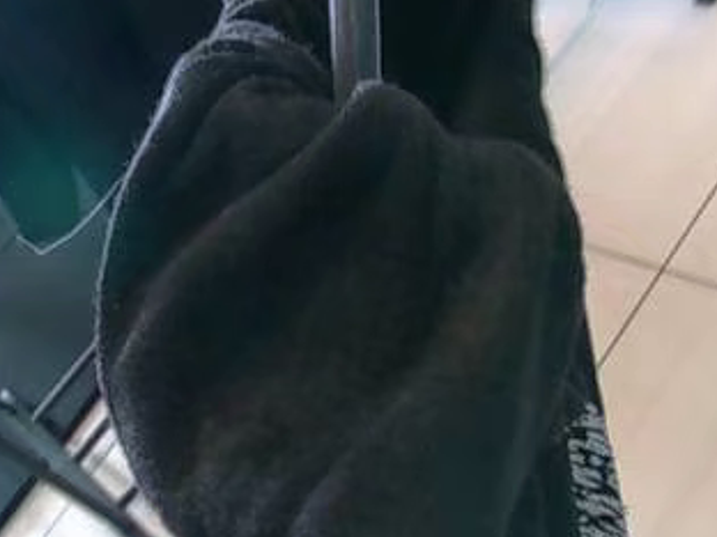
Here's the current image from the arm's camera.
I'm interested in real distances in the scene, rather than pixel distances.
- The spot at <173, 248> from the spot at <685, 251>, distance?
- 1.021 metres
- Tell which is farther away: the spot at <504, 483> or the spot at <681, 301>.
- the spot at <681, 301>
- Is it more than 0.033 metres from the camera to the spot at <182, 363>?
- yes
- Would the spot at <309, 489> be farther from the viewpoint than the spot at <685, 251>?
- no
